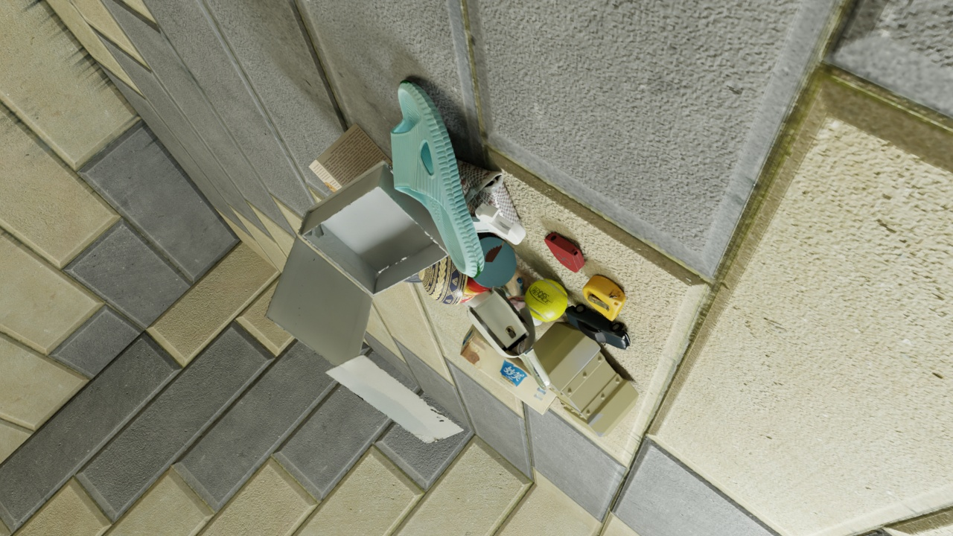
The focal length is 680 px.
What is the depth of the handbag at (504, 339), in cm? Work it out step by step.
Edge pixels: (471, 302), (550, 386)
Physical span parallel to the image plane ≈ 18.0 cm
Span in the image = √((550 - 471)² + (386 - 302)²) = 115 px
Depth = focal length × physical span / span in the image = 680 × 18.0 / 115 = 106.4 cm
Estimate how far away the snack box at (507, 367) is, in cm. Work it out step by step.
Edge pixels: (463, 338), (551, 403)
Physical span parallel to the image plane ≈ 22.6 cm
Span in the image = √((551 - 463)² + (403 - 338)²) = 109 px
Depth = focal length × physical span / span in the image = 680 × 22.6 / 109 = 141.0 cm
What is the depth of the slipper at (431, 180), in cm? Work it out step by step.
Edge pixels: (408, 81), (464, 274)
Physical span parallel to the image plane ≈ 26.5 cm
Span in the image = √((464 - 408)² + (274 - 81)²) = 201 px
Depth = focal length × physical span / span in the image = 680 × 26.5 / 201 = 89.7 cm
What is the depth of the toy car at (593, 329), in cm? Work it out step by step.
Edge pixels: (565, 311), (630, 341)
Physical span parallel to the image plane ≈ 10.9 cm
Span in the image = √((630 - 565)² + (341 - 311)²) = 72 px
Depth = focal length × physical span / span in the image = 680 × 10.9 / 72 = 102.9 cm
